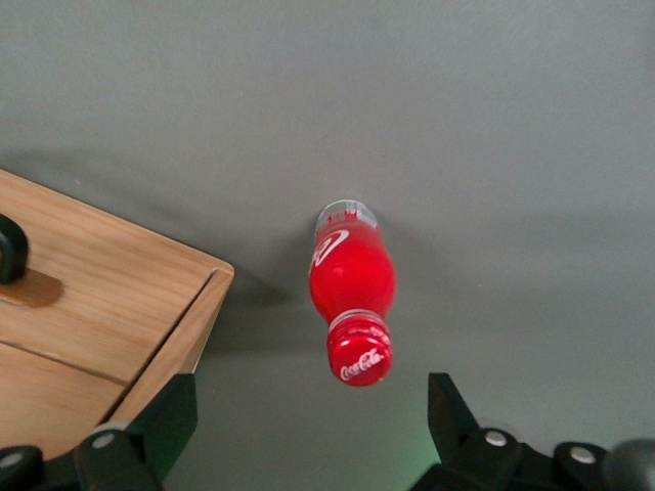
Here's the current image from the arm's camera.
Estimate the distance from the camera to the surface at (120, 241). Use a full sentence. The z-distance from the camera to the surface at (120, 241) is 29.1 cm.
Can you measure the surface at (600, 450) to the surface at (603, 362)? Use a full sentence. The distance separating the surface at (600, 450) and the surface at (603, 362) is roughly 37.9 cm.
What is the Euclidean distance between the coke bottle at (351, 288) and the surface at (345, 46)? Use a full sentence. Between the coke bottle at (351, 288) and the surface at (345, 46), the distance is 18.6 cm.
